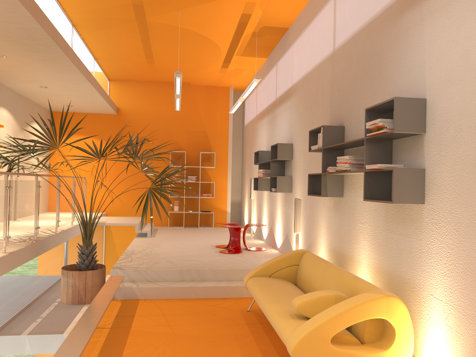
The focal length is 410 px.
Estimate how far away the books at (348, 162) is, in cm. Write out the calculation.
Edges: (336, 163), (363, 162)
True size ≈ 26.0 cm
Size in pixels = √((363 − 336)² + (163 − 162)²) = 27 px
Depth = focal length × true size / size in pixels = 410 × 26.0 / 27 = 394.8 cm
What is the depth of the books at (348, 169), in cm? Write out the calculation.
Edges: (336, 169), (363, 169)
True size ≈ 26.4 cm
Size in pixels = 363 − 336 = 27 px
Depth = focal length × true size / size in pixels = 410 × 26.4 / 27 = 400.9 cm
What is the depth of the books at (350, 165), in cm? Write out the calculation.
Edges: (336, 165), (364, 165)
True size ≈ 26.2 cm
Size in pixels = 364 − 336 = 28 px
Depth = focal length × true size / size in pixels = 410 × 26.2 / 28 = 383.6 cm
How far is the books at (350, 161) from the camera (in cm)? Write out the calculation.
Edges: (336, 160), (363, 160)
True size ≈ 26.1 cm
Size in pixels = 363 − 336 = 27 px
Depth = focal length × true size / size in pixels = 410 × 26.1 / 27 = 396.3 cm
